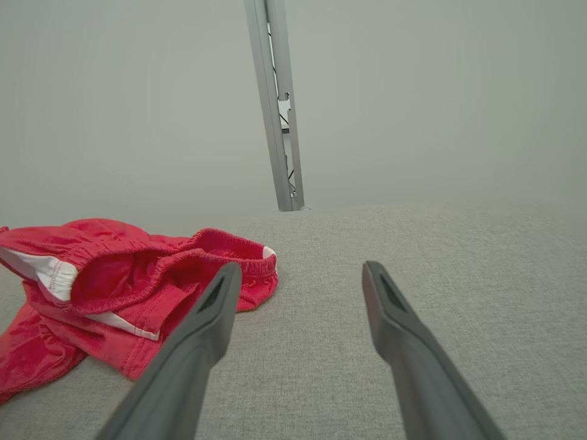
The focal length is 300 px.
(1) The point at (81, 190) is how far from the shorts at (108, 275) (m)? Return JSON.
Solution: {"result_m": 0.688}
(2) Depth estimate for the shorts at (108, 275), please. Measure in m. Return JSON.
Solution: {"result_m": 0.219}
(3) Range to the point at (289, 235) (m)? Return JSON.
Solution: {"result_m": 0.371}
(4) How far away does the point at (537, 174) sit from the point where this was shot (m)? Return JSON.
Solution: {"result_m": 0.686}
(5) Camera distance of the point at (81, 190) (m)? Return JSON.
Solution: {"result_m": 0.767}
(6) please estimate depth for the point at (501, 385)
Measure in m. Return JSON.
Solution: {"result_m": 0.173}
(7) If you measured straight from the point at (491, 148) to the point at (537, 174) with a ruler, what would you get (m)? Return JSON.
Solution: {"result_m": 0.136}
